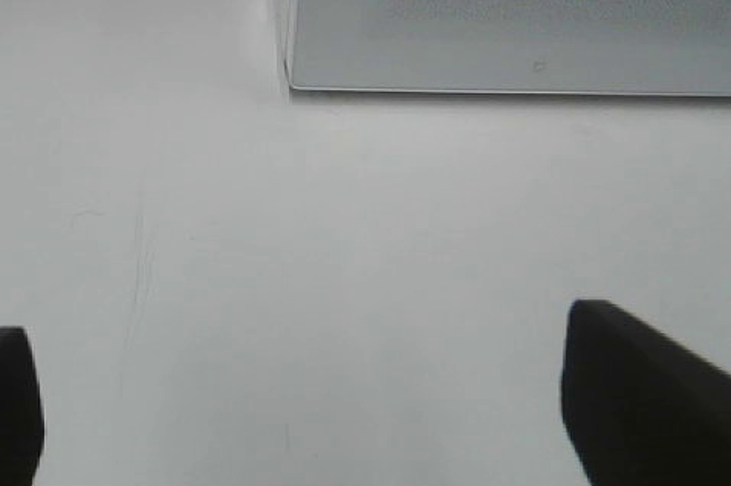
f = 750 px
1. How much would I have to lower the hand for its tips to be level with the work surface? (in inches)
9.8 in.
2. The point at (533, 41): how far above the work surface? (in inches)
2.3 in.
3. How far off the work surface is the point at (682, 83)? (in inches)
1.0 in.
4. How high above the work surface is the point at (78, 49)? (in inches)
0.0 in.
